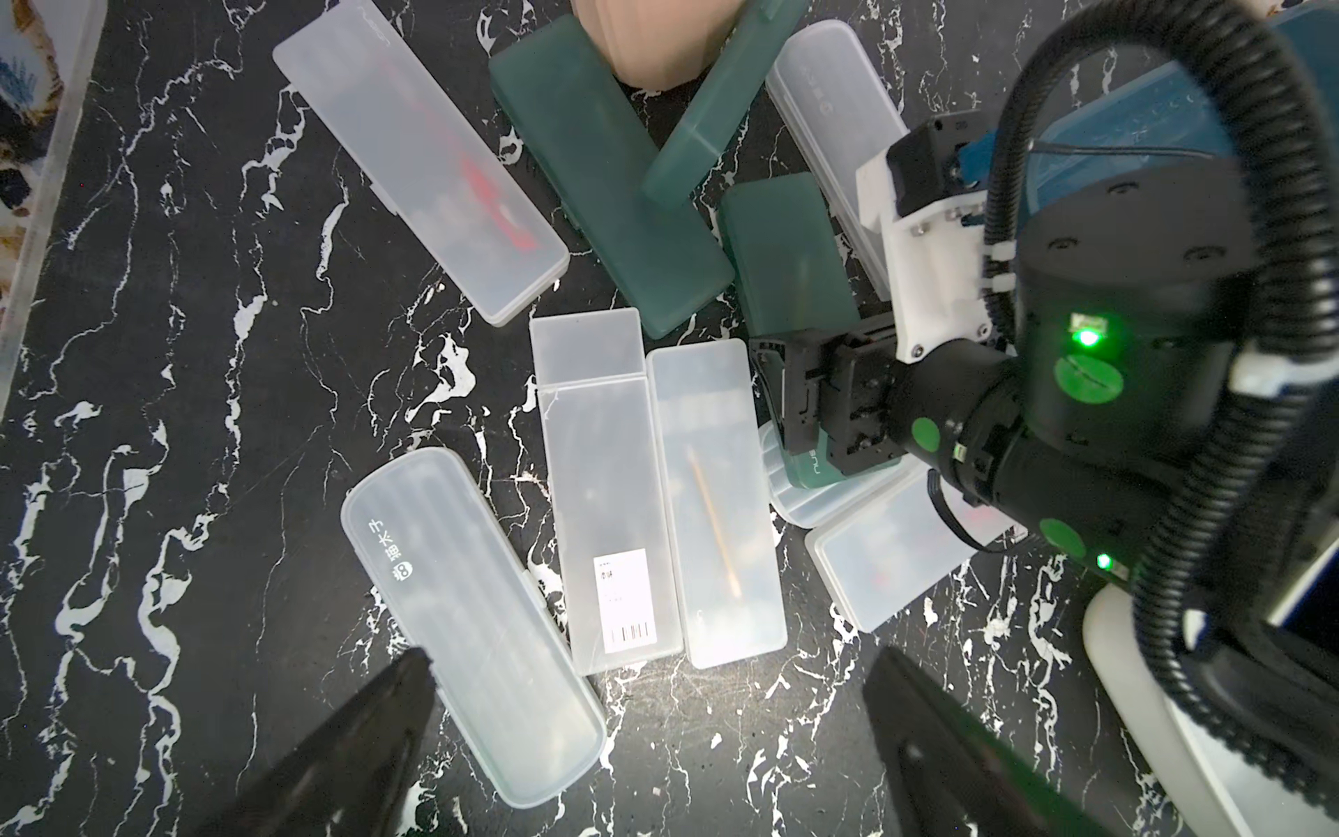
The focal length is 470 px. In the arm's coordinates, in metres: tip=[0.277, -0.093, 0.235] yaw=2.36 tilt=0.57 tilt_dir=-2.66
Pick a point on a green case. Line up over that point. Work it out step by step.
Green case: at (555, 88)
Where the gripper would land: (592, 518)
Offset right in the picture ≈ -0.026 m
Offset up in the picture ≈ 0.255 m
Picture right, in the arm's axes = (cos(yaw), sin(yaw)) = (cos(2.36), sin(2.36)) = (-0.710, 0.704)
Picture up, in the arm's axes = (-sin(yaw), cos(yaw)) = (-0.704, -0.710)
Move = offset right × picture right + offset up × picture up = -0.026 × (-0.710, 0.704) + 0.255 × (-0.704, -0.710) = (-0.161, -0.199) m
New position = tip + move = (0.277, -0.093) + (-0.161, -0.199) = (0.116, -0.292) m
Distance to move = √((-0.161)² + (-0.199)²) = 0.256 m
Lined up to begin with (within 0.02 m)? 0.256 ≥ 0.02, so no
